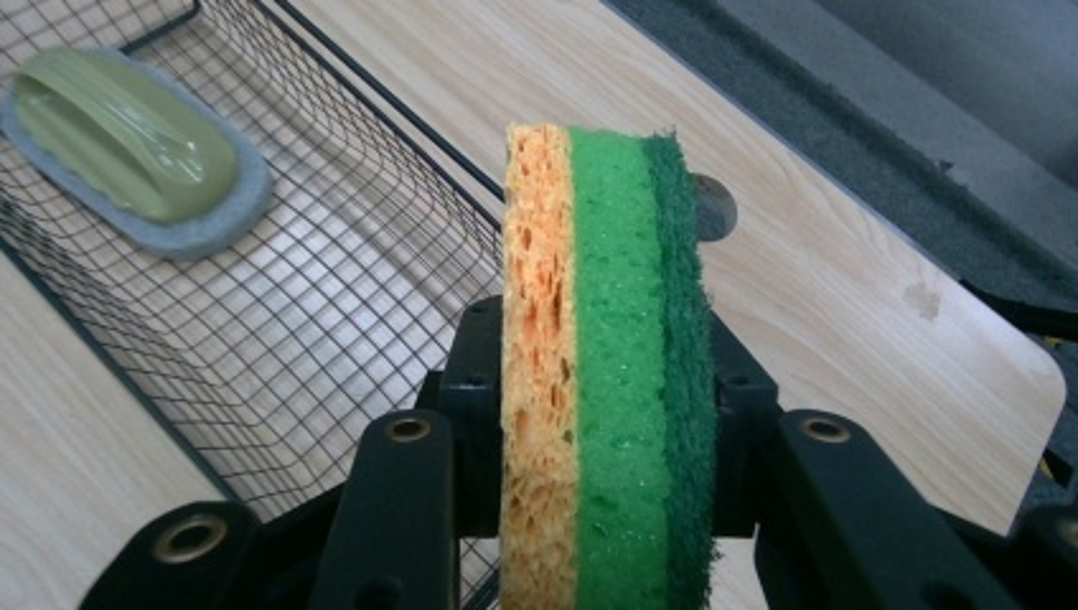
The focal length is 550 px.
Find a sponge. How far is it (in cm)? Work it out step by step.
Pixel: (608, 400)
Opposite edges: (504, 366), (710, 366)
Size in pixels = 710 - 504 = 206 px
Physical size: about 2.6 cm
Distance = focal length * physical size / size in pixels = 550 * 2.6 / 206 = 6.9 cm
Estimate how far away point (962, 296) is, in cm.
35.9
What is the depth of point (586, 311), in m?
0.071
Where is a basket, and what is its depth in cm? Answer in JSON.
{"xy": [270, 341], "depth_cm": 28.4}
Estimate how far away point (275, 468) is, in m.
0.264
